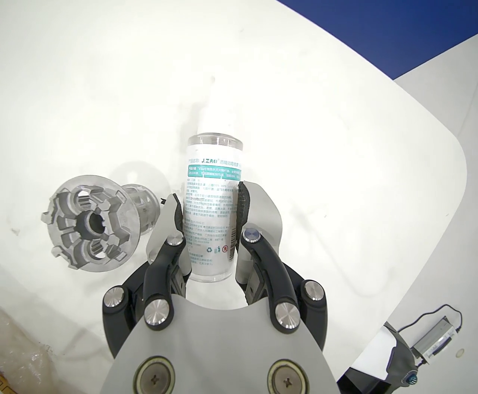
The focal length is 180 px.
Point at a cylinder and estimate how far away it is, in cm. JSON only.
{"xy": [213, 155], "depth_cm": 11.4}
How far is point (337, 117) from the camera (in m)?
0.151
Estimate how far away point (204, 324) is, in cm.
5.6
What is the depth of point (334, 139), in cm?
15.2
